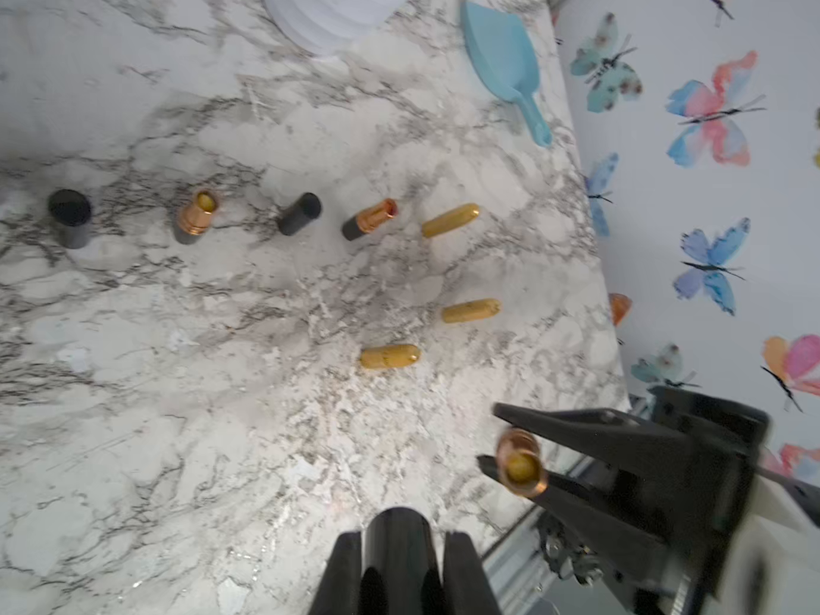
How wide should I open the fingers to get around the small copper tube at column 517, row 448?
~19 millimetres
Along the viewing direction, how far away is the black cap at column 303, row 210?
~308 millimetres
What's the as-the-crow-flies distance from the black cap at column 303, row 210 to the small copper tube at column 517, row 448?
~226 millimetres
